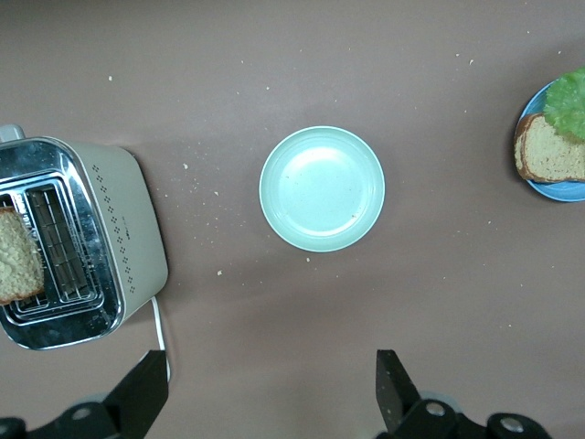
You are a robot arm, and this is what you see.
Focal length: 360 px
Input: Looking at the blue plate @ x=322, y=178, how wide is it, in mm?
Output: approx. 197 millimeters
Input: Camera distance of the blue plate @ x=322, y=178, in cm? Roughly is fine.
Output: approx. 57 centimeters
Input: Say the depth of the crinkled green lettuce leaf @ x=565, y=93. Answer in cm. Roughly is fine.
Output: approx. 53 centimeters
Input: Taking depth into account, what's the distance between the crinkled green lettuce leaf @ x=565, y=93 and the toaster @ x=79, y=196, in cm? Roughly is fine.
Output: approx. 69 centimeters
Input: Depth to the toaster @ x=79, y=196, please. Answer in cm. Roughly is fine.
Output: approx. 40 centimeters
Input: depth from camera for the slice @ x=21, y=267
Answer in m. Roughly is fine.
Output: approx. 0.41 meters
